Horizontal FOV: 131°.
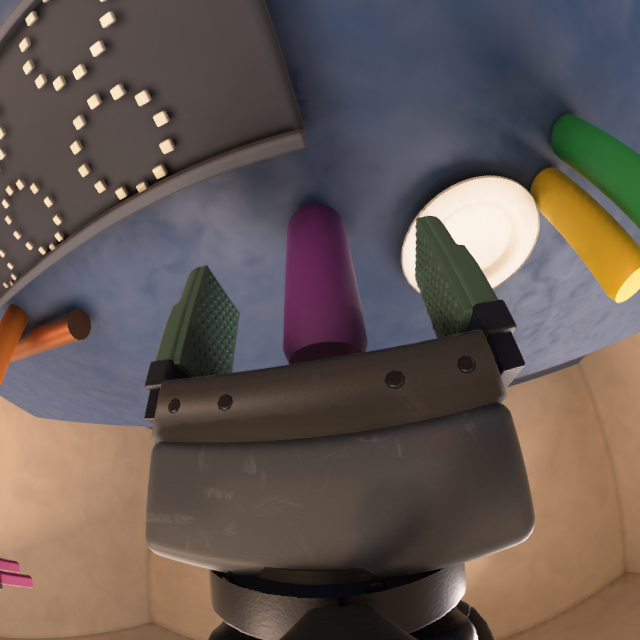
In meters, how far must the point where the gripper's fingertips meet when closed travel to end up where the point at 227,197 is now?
0.069

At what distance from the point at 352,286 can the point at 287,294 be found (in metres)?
0.028

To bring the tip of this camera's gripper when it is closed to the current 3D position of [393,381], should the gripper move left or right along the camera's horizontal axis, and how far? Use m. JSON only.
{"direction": "right", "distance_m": 0.019}

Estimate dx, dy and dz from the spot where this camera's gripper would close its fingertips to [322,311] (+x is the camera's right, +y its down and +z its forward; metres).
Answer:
(0.003, 0.020, -0.028)

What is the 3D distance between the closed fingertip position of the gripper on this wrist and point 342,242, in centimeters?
2.0

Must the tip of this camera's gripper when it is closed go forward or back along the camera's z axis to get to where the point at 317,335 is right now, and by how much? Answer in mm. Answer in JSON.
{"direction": "back", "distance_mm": 32}

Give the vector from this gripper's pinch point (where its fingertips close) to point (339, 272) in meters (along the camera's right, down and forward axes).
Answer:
(0.010, 0.004, -0.013)

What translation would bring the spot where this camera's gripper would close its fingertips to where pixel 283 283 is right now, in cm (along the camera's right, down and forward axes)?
(-2.5, -0.3, 7.2)

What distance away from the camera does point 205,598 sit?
1.931 metres

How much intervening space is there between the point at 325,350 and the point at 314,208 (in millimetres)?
85

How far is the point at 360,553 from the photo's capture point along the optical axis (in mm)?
40

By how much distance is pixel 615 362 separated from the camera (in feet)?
6.056

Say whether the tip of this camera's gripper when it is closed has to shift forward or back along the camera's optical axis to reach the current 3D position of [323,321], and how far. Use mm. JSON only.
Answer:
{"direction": "back", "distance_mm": 31}

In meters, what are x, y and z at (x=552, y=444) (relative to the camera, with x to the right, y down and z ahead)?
(2.632, 1.410, 2.181)

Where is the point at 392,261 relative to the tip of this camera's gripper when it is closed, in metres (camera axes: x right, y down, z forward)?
(0.053, -0.017, 0.060)

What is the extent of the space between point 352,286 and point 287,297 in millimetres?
28

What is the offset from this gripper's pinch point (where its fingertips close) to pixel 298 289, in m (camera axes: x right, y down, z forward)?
(-0.007, 0.011, -0.017)

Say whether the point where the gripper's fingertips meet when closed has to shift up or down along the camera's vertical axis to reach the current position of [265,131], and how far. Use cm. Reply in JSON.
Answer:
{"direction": "up", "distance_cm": 5.5}

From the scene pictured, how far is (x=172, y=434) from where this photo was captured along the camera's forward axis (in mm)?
65

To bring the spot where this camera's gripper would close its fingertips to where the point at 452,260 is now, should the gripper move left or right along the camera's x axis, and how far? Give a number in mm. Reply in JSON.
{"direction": "right", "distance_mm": 48}
